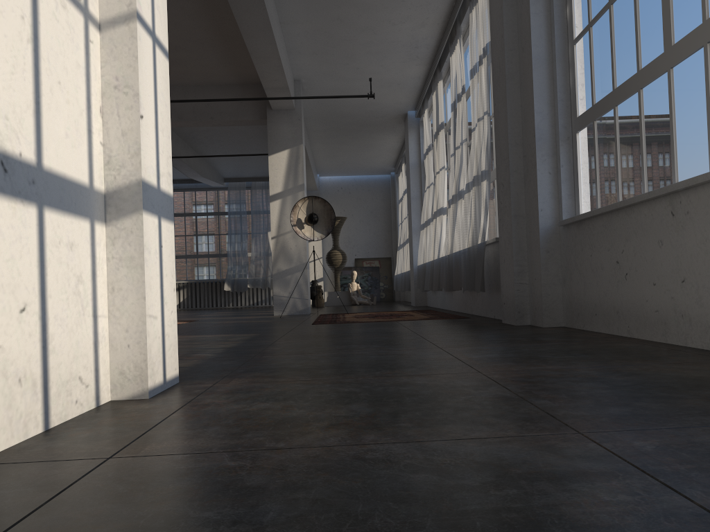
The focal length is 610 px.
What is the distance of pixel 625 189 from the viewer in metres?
4.13

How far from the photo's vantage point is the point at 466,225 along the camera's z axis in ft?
24.1

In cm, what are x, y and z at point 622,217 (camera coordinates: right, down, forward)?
(155, -40, 394)

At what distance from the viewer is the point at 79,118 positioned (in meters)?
2.04

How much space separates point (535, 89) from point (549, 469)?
447 cm

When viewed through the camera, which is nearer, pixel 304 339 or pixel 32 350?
pixel 32 350

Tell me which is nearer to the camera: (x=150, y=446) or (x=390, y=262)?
(x=150, y=446)

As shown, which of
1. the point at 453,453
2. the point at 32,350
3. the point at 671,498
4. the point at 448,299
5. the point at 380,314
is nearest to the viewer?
the point at 671,498

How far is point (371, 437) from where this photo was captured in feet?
4.95

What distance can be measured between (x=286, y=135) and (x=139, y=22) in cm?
825

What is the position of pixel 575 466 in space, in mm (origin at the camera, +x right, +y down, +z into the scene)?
(381, 367, 1204)

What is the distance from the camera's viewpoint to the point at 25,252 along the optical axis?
5.46 ft

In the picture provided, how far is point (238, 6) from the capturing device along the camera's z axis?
6599 millimetres

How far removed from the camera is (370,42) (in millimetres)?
8934

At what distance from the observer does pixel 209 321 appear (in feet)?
29.8

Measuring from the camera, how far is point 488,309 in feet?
23.1

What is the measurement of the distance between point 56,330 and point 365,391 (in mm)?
1012

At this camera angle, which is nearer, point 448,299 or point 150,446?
point 150,446

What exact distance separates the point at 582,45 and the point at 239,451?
14.6ft

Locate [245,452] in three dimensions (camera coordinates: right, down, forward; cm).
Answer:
(-31, 40, 141)

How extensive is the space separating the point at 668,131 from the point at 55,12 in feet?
10.3

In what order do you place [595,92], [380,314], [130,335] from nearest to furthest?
[130,335], [595,92], [380,314]

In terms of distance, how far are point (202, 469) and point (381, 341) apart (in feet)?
10.1
